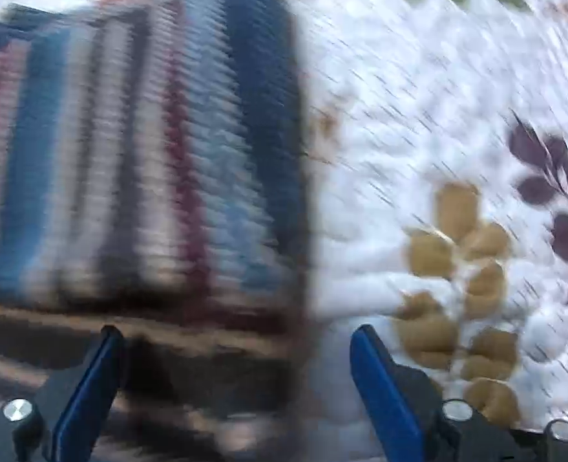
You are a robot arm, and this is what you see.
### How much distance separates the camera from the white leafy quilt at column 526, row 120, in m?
Looks like 0.160 meters.

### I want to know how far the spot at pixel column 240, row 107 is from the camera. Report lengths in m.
Somewhere near 0.147 meters.

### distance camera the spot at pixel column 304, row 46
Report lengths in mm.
Roughly 187 millimeters.

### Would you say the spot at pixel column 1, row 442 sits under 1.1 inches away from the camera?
no

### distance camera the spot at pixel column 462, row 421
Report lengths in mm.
Somewhere near 72 millimeters.

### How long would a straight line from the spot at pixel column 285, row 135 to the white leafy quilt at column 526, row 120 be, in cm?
I get 11.9 centimeters.

